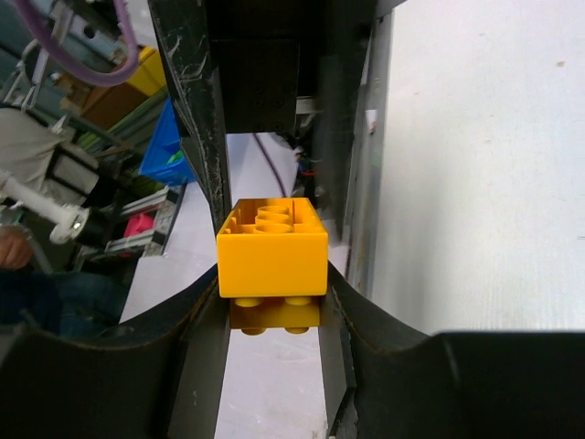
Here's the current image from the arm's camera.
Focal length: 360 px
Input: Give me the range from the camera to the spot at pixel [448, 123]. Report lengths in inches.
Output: About 17.5 inches
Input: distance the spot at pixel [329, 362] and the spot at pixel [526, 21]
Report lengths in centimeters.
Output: About 51.0 centimeters
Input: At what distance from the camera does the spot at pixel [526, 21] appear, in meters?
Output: About 0.429 meters
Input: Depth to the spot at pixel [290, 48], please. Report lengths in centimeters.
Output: About 16.1 centimeters
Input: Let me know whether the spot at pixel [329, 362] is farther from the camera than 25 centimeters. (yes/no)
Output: No
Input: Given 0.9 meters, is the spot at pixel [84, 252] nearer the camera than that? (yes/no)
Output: No
